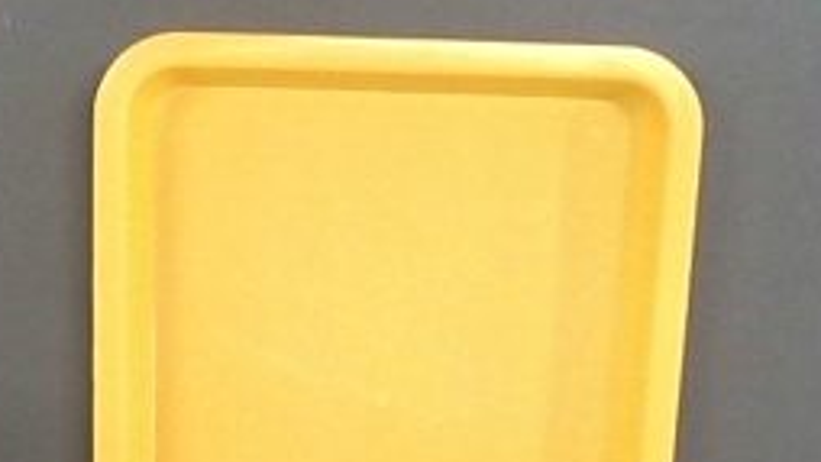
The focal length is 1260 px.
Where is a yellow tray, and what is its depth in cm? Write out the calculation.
Pixel: (395, 263)
Endpoints: (97, 384), (675, 402)
Span in the image = √((675 - 97)² + (402 - 384)²) = 578 px
Physical span ≈ 26.4 cm
Depth = focal length · physical span / span in the image = 1260 · 26.4 / 578 = 57.6 cm
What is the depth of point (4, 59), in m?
0.567
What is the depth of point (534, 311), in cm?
58.8
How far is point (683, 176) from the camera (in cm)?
55.1
